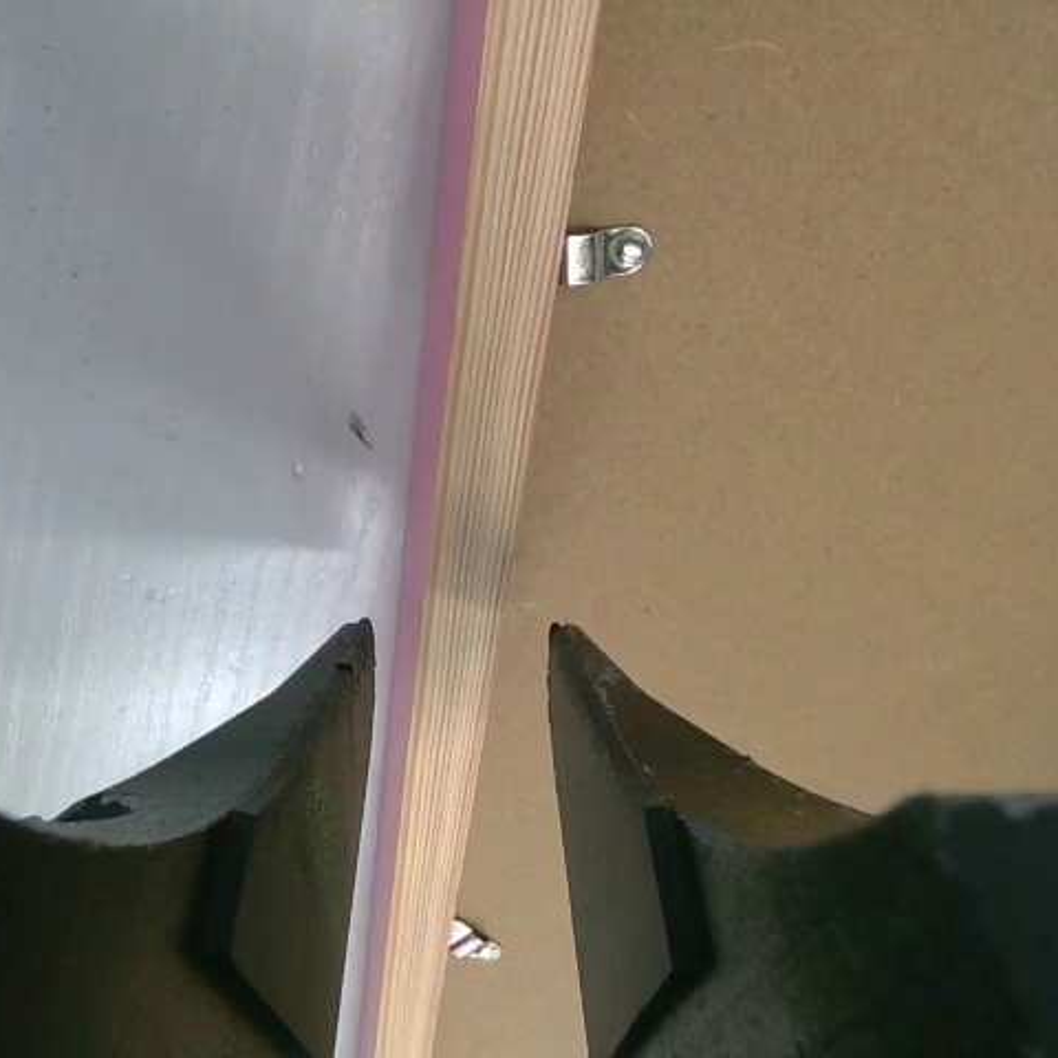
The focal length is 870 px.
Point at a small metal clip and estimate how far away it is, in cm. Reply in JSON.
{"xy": [600, 254], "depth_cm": 14.2}
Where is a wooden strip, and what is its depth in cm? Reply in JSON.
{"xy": [536, 38], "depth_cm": 12.2}
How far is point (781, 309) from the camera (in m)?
0.154
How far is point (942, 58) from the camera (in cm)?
13.7
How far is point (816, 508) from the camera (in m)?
0.179
